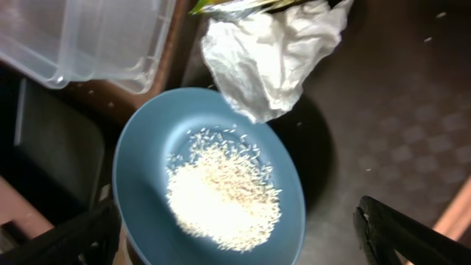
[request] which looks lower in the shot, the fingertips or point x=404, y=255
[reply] Point x=404, y=255.
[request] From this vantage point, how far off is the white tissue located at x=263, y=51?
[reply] Approx. 0.176 m.
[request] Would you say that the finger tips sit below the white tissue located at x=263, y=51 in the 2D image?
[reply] Yes.
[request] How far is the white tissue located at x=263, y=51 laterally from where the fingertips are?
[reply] Right by 0.022 m.
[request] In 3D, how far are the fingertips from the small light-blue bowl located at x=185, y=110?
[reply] Approx. 0.164 m.
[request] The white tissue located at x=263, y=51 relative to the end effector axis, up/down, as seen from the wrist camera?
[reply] Up by 0.052 m.
